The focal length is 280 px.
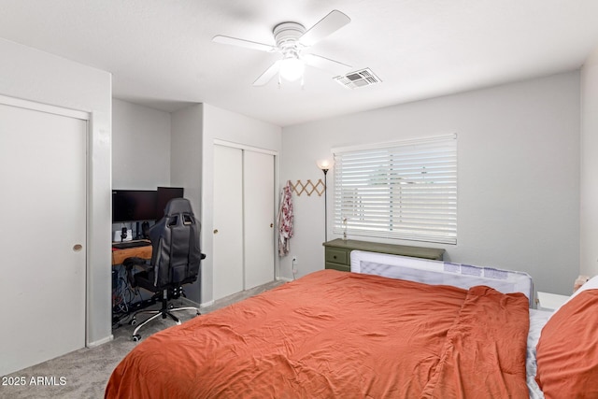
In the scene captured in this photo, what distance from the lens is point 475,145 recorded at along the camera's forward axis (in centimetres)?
312

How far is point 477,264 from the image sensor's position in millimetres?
3105

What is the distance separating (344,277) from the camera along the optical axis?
2445mm

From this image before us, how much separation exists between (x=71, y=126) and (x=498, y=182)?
419 cm

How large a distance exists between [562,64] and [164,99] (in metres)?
4.09

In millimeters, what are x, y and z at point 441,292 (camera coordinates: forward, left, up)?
(2047, -1034, -678)

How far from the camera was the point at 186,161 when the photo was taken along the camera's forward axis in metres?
3.79

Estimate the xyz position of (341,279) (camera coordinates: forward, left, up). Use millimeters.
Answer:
(2402, -362, -685)

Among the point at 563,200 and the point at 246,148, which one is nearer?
the point at 563,200

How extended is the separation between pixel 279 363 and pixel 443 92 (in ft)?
10.7

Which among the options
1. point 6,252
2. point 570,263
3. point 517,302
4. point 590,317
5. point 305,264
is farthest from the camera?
point 305,264

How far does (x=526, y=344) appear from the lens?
1.31m

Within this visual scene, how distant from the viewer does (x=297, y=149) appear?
4.57 metres

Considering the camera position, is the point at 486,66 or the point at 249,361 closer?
the point at 249,361

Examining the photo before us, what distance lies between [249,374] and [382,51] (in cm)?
242

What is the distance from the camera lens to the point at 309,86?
301 centimetres

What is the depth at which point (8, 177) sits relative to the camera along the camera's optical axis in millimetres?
2188

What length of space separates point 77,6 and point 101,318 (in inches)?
100

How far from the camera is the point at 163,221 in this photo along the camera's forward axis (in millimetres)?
2707

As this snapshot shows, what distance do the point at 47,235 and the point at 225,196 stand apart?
6.35 ft

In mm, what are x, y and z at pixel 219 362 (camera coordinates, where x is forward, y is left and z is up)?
(1196, 339, -690)

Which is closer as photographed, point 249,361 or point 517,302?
point 249,361

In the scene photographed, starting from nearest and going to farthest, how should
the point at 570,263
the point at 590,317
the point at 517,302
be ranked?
1. the point at 590,317
2. the point at 517,302
3. the point at 570,263
